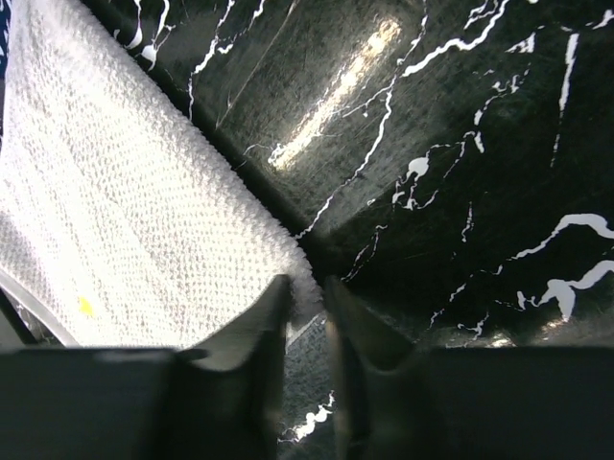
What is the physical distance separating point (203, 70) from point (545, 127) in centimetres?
12.6

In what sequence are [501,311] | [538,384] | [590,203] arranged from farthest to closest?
[501,311], [590,203], [538,384]

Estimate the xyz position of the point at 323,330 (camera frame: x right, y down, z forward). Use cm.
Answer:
(0.6, 4.2, 16.5)

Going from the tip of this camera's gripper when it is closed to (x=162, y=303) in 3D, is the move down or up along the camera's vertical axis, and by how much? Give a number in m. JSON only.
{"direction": "down", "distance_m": 0.020}

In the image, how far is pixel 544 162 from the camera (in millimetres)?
102

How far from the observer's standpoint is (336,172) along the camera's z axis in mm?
137

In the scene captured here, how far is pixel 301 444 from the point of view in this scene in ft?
0.66

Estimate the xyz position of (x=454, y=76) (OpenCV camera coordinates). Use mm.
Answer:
(41, -45, 107)

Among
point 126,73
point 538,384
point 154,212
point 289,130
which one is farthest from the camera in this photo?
point 154,212

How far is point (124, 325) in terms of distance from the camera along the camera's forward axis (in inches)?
9.91

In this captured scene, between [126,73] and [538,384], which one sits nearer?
[538,384]

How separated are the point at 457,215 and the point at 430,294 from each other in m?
0.03

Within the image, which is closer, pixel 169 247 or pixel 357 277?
pixel 357 277

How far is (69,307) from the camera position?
0.29 m

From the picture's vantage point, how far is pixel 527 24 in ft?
0.31

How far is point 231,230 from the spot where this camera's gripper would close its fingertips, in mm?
44

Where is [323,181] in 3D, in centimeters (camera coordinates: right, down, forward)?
(0.5, -2.0, 14.1)

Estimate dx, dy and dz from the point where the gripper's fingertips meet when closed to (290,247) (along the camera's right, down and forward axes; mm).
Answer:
(-7, -14, 5)

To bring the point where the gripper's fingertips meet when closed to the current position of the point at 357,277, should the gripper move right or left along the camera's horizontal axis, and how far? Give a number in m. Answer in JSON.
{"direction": "right", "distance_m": 0.020}

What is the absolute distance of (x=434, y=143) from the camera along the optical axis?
0.12m

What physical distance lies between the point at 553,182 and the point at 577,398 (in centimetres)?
8.8

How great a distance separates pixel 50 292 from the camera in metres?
0.30

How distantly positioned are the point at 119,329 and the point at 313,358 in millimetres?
158

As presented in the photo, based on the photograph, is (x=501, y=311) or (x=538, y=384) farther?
(x=501, y=311)

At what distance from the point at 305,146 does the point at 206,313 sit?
0.11 metres

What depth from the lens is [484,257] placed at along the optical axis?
4.66 inches
